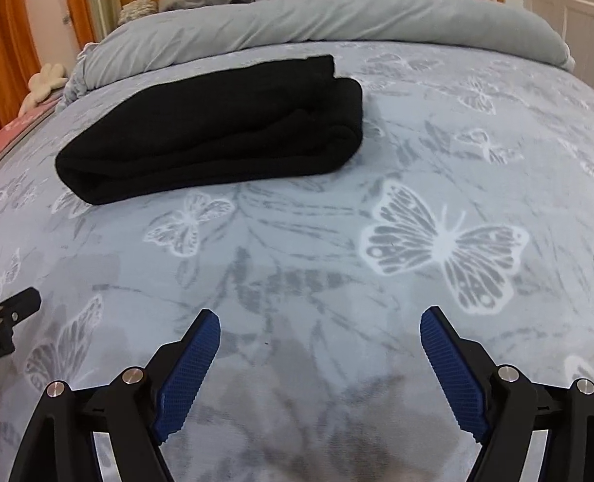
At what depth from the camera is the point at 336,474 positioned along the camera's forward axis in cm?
9.7

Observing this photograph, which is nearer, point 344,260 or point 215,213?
point 344,260

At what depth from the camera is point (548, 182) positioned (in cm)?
19.3

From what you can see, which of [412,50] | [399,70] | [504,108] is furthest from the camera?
[412,50]

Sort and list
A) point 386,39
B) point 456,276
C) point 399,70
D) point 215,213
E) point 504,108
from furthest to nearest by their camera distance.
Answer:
point 386,39 → point 399,70 → point 504,108 → point 215,213 → point 456,276

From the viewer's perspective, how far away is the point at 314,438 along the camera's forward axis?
0.110m

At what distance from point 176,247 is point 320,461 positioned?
0.528 feet

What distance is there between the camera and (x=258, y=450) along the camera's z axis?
10.8cm

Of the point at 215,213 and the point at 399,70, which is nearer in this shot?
the point at 215,213

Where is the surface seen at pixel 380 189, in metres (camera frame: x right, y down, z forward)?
(0.060, -0.037, 0.212)

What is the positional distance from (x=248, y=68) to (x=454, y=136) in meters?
0.237

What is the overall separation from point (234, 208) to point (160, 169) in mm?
83

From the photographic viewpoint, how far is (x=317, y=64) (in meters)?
0.277

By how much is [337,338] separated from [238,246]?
88mm

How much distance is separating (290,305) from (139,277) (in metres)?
0.109

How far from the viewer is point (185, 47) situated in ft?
2.449

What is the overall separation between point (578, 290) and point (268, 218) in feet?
0.706

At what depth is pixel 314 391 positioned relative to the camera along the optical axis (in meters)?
0.124

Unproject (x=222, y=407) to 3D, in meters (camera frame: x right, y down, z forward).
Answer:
(-0.036, 0.078, 0.124)

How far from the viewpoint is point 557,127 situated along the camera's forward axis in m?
0.261

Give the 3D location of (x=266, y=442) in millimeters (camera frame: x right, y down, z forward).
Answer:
(-15, 88, 111)

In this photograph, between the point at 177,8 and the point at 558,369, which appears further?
the point at 177,8

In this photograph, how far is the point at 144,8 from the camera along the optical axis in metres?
1.406
